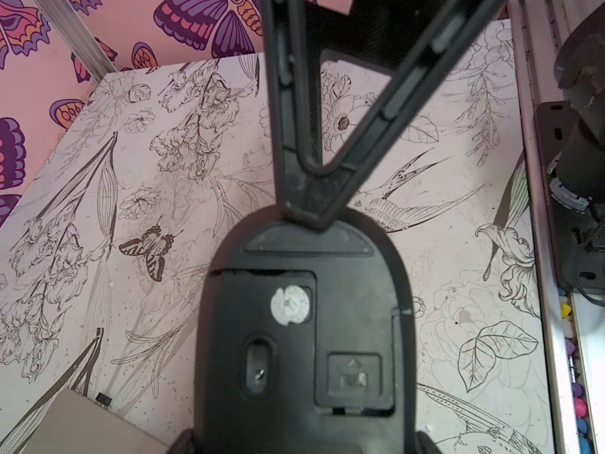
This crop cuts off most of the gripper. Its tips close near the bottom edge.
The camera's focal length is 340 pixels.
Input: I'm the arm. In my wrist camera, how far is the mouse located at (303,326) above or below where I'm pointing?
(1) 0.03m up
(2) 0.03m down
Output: (1) 0.03m up
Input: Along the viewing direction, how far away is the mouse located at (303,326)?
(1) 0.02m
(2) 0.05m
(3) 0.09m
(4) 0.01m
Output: (3) 0.09m
